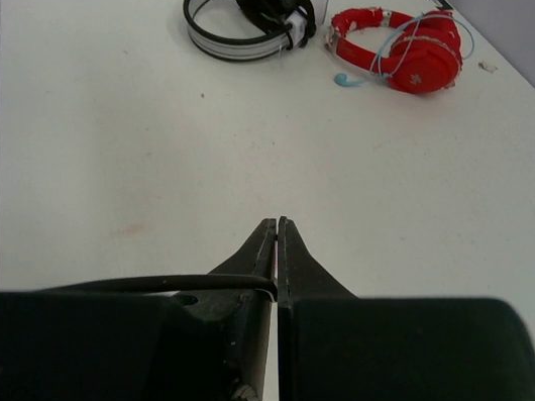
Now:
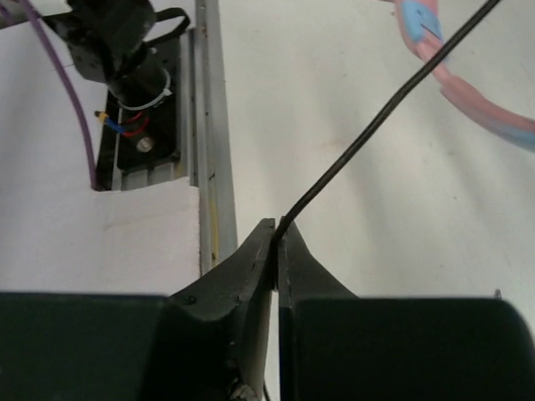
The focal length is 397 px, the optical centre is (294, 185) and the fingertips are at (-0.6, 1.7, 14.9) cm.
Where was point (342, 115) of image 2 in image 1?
[144, 198]
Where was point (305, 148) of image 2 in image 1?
[97, 235]
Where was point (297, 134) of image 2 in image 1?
[88, 218]
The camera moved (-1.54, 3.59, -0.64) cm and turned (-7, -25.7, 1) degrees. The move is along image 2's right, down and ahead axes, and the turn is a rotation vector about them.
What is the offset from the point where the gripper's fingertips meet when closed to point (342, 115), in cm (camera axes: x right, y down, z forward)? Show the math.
Same point in image 1: (144, 198)
Lens distortion: small
With the camera's turn undone = (144, 198) rotated by (7, 25.7, -1) degrees = (329, 150)
Parallax in y = 150 - 115 = 35 px
Pixels from centre = 150 - 185 = -35 px
Depth = (focal length × move down - pixels from centre × move ahead) / parallax = (397 × 3.59 - (-35) × (-0.64)) / 35 = (1425.23 - 22.4) / 35 = 1402.83 / 35 = 40.1 cm
Right of the camera = (x - centre x) × depth / focal length = (342 - 294) × 40.1 / 397 = 4.8 cm
Down from the camera = (y - centre y) × depth / focal length = (115 - 185) × 40.1 / 397 = -7.1 cm
From the fingertips = (right, down, depth) - fingertips = (4.8, -7.1, 40.1) - (-0.6, 1.7, 14.9) = (5.4, -8.8, 25.2) cm
Would the fingertips close on that exact spot? no
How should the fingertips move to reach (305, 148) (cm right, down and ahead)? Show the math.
Same point in image 1: (97, 235)
Lens distortion: small
With the camera's turn undone = (97, 235) rotated by (7, 25.7, -1) degrees = (290, 184)
Parallax in y = 184 - 148 = 36 px
Pixels from centre = 184 - 185 = -1 px
Depth = (focal length × move down - pixels from centre × move ahead) / parallax = (397 × 3.59 - (-1) × (-0.64)) / 36 = (1425.23 - 0.64) / 36 = 1424.59 / 36 = 39.6 cm
Right of the camera = (x - centre x) × depth / focal length = (305 - 294) × 39.6 / 397 = 1.1 cm
Down from the camera = (y - centre y) × depth / focal length = (148 - 185) × 39.6 / 397 = -3.7 cm
From the fingertips = (right, down, depth) - fingertips = (1.1, -3.7, 39.6) - (-0.6, 1.7, 14.9) = (1.7, -5.4, 24.7) cm
Would the fingertips close on that exact spot? no
